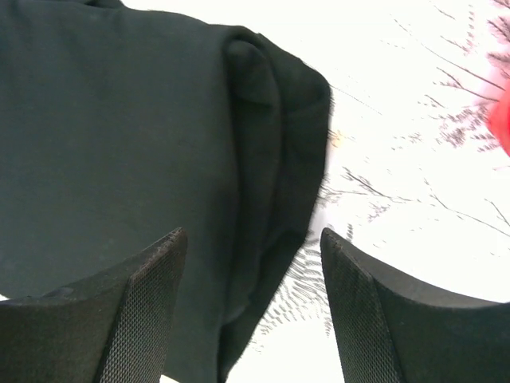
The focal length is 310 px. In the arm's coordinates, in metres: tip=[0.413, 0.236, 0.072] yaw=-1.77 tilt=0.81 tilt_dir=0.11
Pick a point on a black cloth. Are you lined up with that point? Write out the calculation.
Black cloth: pixel (149, 124)
Going straight down, the gripper lands at: (276, 218)
Error right in the picture ≈ -0.073 m
Error up in the picture ≈ 0.057 m
Picture right, in the arm's axes = (cos(yaw), sin(yaw)) = (cos(-1.77), sin(-1.77)) = (-0.198, -0.980)
Picture up, in the arm's axes = (-sin(yaw), cos(yaw)) = (0.980, -0.198)
Move = error right · picture right + error up · picture up = -0.073 · (-0.198, -0.980) + 0.057 · (0.980, -0.198) = (0.070, 0.060) m
New position = tip + move = (0.413, 0.236) + (0.070, 0.060) = (0.483, 0.296) m
Length of the move = √(0.070² + 0.060²) = 0.092 m
Lined up (within 0.02 m)? 0.092 ≥ 0.02, so no
